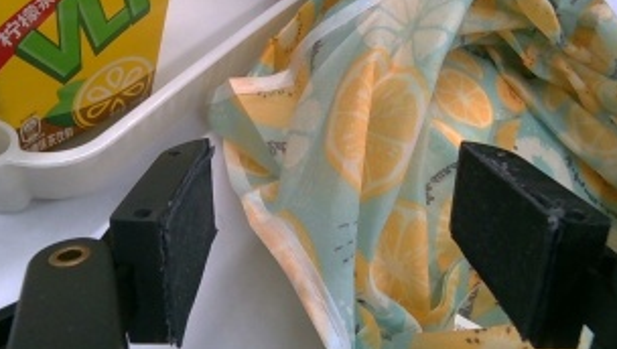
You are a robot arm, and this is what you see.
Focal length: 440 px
proximity winner point [80, 29] vs point [224, 65] = point [80, 29]
point [139, 250] → point [603, 157] length (cm) = 30.2
camera distance difference point [244, 51] vs point [522, 171] (cm) = 10.7
d(point [191, 167], point [244, 51]) (cm) = 11.9
point [191, 167] vs point [603, 157] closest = point [191, 167]
point [139, 250] z distance from camera (cm) = 7.1
